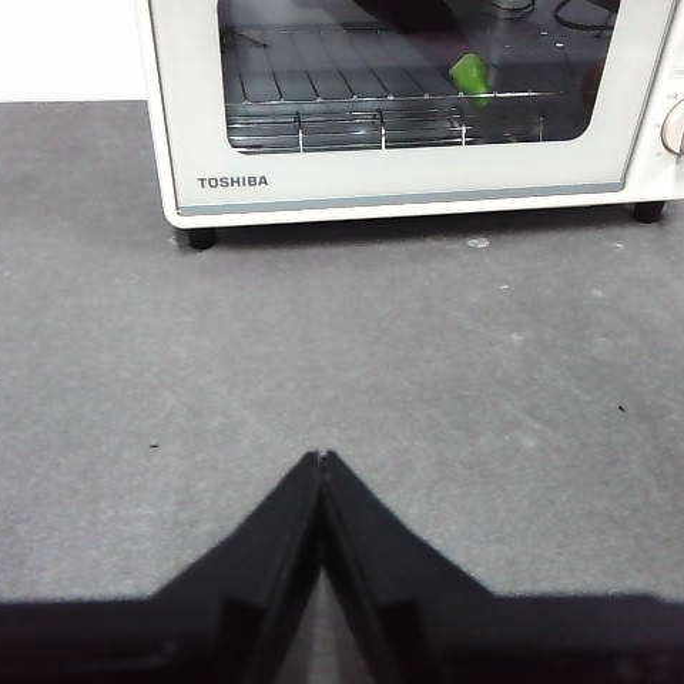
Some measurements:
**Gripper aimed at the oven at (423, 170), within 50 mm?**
No

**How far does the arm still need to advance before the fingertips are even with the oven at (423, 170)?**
311 mm

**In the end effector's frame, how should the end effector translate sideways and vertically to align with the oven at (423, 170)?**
Right by 63 mm, then up by 31 mm

